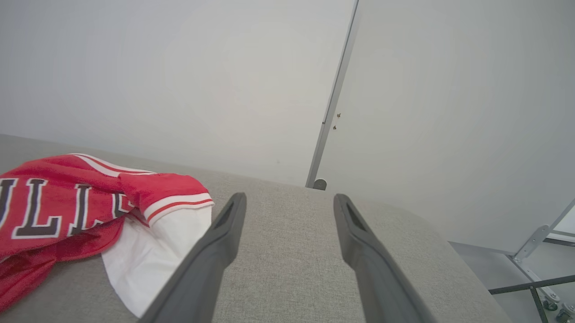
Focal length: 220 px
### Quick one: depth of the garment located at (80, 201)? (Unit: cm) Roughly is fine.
19 cm.

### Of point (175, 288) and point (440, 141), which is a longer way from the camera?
Point (440, 141).

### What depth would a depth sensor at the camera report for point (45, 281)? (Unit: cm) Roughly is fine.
18 cm.

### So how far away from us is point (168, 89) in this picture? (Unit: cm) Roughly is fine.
56 cm.

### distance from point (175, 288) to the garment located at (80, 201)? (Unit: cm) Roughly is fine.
20 cm.

